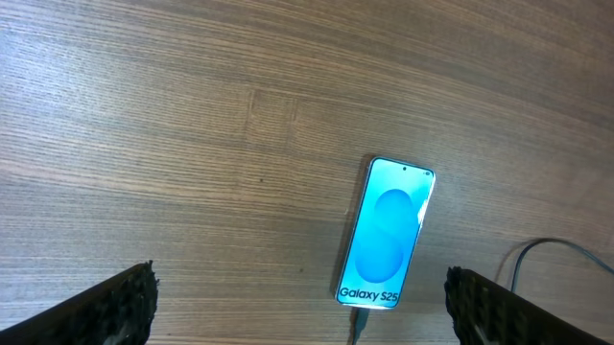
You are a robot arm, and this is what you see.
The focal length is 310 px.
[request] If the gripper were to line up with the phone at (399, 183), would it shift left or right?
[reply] In this image, the phone at (399, 183) sits on the gripper's right.
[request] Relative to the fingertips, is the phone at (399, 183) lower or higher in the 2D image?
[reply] The phone at (399, 183) is higher in the 2D image.
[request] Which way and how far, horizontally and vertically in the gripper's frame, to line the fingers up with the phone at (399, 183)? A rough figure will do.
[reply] In gripper coordinates, pointing the fingers straight at the phone at (399, 183) calls for a shift of 87 mm right and 66 mm down.
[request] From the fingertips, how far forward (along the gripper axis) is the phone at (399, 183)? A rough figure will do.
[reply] Along the gripper's pointing direction, the phone at (399, 183) lies ahead of the fingertips by 190 mm.
